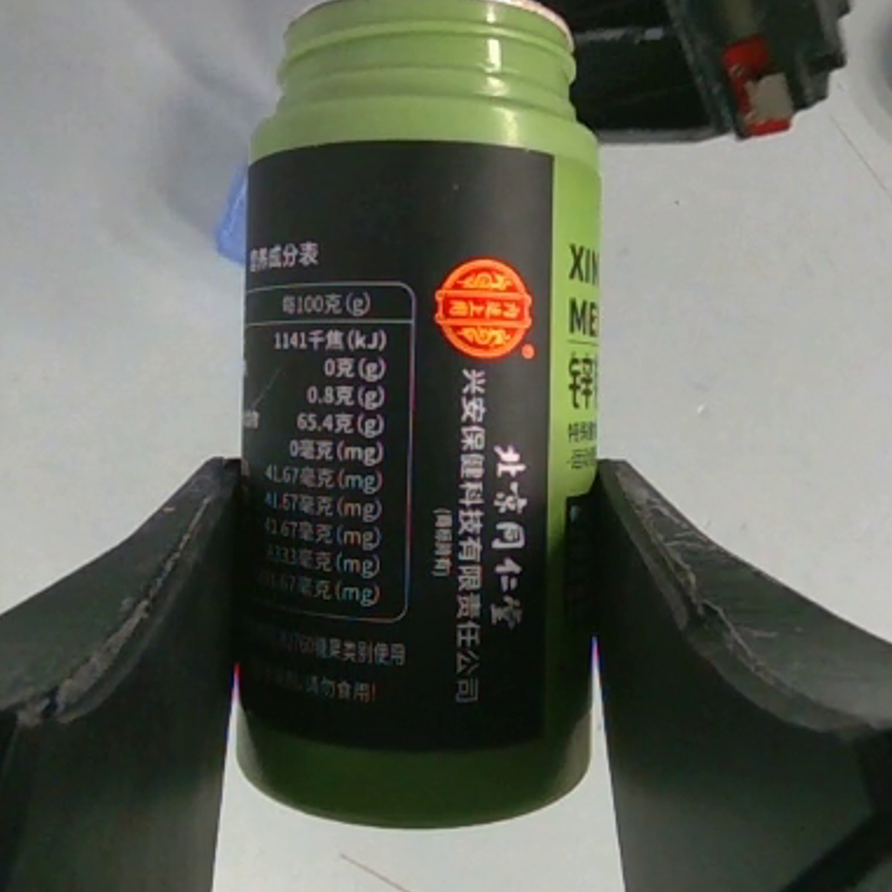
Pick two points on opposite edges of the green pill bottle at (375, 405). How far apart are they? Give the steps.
Physical size ≈ 4.5 cm
Endpoints: (243, 402), (594, 411)
Size in the image = √((594 − 243)² + (411 − 402)²) = 351 px
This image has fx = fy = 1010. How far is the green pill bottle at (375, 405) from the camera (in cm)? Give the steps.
Distance = focal length × physical size ÷ size in the image = 1010 × 4.5 ÷ 351 = 12.9 cm
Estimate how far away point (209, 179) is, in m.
0.29
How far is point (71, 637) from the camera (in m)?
0.08
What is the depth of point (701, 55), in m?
0.18
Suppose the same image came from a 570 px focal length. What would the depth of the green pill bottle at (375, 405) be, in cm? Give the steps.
Distance = focal length × physical size ÷ size in the image = 570 × 4.5 ÷ 351 = 7.3 cm
